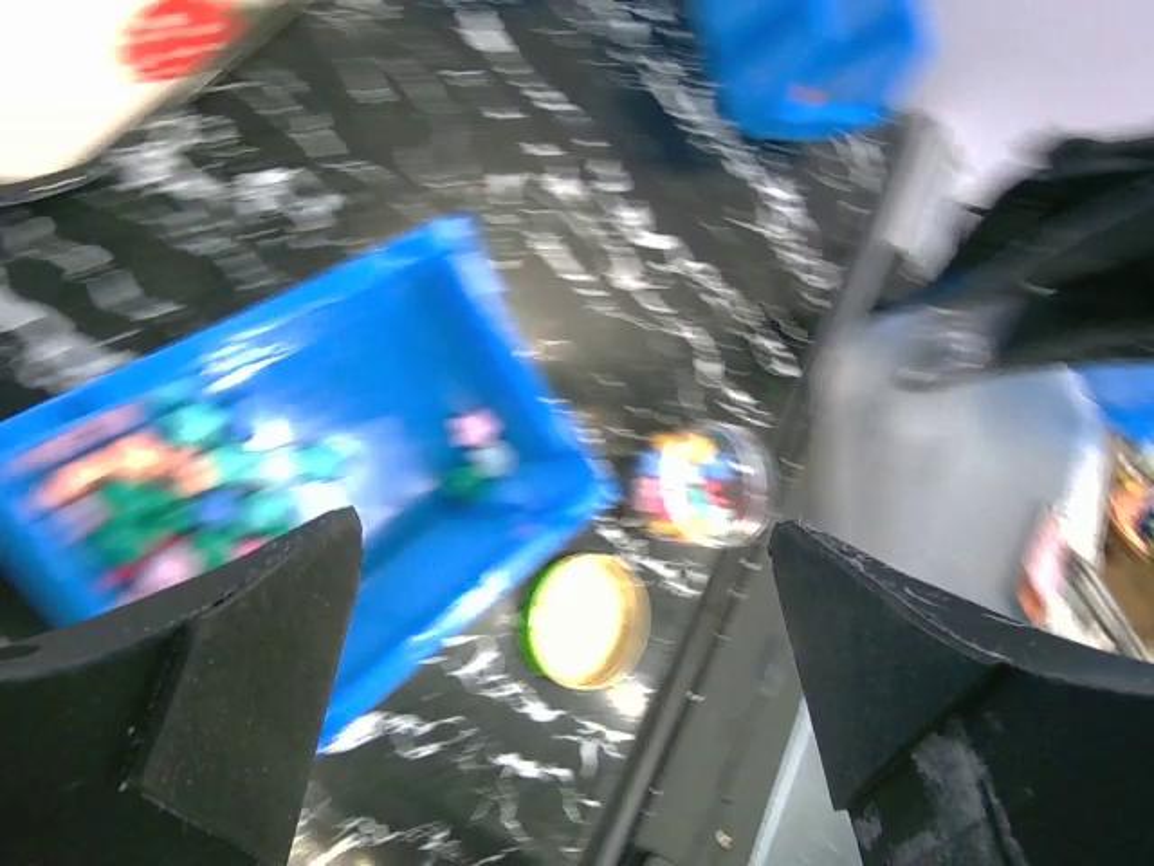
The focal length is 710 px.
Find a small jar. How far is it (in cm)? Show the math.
Position in the image: (707, 477)
Endpoints: (692, 542), (717, 423)
Size in the image = √((717 - 692)² + (542 - 423)²) = 122 px
Physical size ≈ 8.8 cm
Depth = focal length × physical size / size in the image = 710 × 8.8 / 122 = 51.2 cm
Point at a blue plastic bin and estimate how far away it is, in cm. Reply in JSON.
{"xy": [393, 341], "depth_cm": 40.2}
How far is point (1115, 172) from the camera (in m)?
0.251
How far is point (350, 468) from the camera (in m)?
0.381
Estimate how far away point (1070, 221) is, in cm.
26.2
